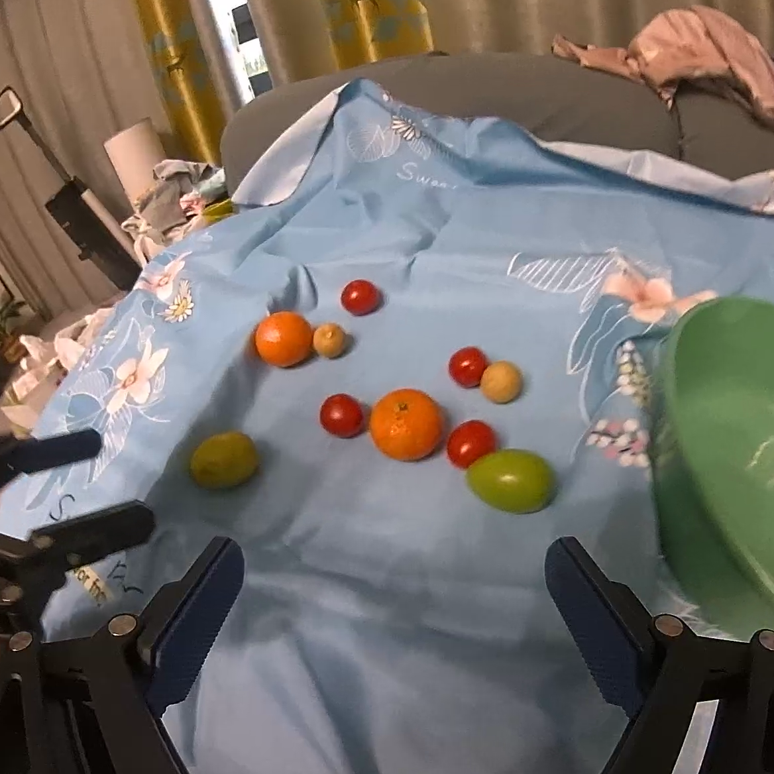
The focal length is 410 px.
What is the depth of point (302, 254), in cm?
42.6
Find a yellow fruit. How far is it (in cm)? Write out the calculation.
Location: (501, 381)
Edges: (486, 397), (517, 367)
Size in pixels = √((517 - 486)² + (397 - 367)²) = 43 px
Physical size ≈ 2.7 cm
Depth = focal length · physical size / size in pixels = 410 · 2.7 / 43 = 25.7 cm
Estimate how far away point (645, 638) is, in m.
0.062
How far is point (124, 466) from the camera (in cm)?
28.1
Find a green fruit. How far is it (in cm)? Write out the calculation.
Location: (509, 480)
Edges: (466, 481), (554, 481)
Size in pixels = 554 - 466 = 88 px
Physical size ≈ 4.5 cm
Depth = focal length · physical size / size in pixels = 410 · 4.5 / 88 = 21.0 cm
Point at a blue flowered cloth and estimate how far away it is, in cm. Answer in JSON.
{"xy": [395, 674], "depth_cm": 16.3}
